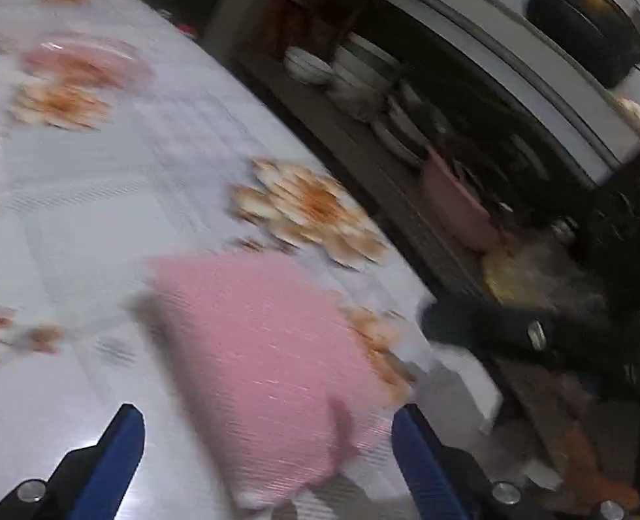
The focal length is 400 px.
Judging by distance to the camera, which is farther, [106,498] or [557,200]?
[557,200]

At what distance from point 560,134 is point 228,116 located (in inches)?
20.00

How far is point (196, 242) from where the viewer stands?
8.28 inches

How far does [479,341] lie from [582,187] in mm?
977

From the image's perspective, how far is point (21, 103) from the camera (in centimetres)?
20.2

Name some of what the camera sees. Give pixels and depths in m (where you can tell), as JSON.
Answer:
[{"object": "pot", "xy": [584, 16]}, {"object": "pink bubble-wrap pouch", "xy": [264, 356], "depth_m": 0.146}]

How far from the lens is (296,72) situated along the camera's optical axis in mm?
917

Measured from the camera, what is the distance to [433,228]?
2.518 ft

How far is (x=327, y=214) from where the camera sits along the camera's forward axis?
304mm

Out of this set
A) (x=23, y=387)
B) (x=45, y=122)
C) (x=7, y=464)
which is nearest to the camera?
(x=7, y=464)

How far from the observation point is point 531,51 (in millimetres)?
497

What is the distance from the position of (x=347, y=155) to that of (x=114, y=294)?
0.75 metres

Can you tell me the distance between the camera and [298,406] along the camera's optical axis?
143 millimetres

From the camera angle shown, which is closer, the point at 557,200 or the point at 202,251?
the point at 202,251

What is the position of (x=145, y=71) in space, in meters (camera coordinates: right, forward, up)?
(-0.153, 0.320, 0.181)

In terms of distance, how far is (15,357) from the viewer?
113mm

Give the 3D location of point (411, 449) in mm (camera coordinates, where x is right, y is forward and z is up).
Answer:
(26, 99, -50)

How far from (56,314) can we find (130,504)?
0.08 metres
